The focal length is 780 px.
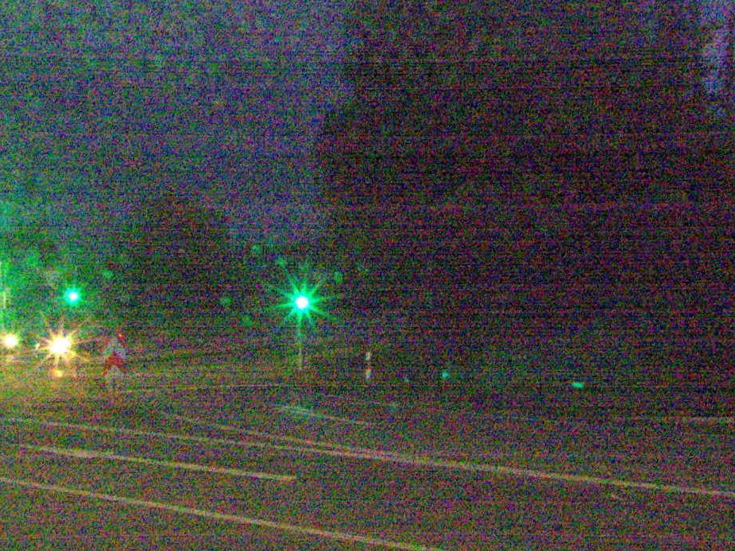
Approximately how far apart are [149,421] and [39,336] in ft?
103

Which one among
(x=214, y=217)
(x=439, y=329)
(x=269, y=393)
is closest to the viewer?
(x=269, y=393)

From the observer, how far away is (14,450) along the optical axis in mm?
9952

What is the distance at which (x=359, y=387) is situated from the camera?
19536mm

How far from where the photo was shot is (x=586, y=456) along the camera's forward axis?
9.94 m

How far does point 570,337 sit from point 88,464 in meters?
13.0

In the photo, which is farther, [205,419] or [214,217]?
[214,217]

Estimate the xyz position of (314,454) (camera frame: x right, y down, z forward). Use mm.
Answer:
(-673, 2181, 9751)

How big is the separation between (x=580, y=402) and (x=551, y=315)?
304 cm

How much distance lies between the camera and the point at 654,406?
16316 millimetres

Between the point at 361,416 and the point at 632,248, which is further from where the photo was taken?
the point at 632,248

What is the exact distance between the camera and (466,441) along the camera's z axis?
11.3 m

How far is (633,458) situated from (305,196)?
18.5m

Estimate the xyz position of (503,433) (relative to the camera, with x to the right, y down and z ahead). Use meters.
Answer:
(2.15, 2.41, 12.26)

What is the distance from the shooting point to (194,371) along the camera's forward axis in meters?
28.4

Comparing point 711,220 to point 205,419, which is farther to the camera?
point 711,220

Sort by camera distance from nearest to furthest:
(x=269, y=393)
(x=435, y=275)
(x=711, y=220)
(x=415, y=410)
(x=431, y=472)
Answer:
(x=431, y=472) < (x=415, y=410) < (x=711, y=220) < (x=269, y=393) < (x=435, y=275)

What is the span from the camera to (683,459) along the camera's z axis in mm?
9784

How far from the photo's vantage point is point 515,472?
28.5 ft

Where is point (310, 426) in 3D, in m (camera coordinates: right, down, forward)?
(-0.94, 2.42, 12.80)

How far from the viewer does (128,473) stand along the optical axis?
27.4ft

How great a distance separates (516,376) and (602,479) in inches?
476

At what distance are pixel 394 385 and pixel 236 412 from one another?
20.8ft
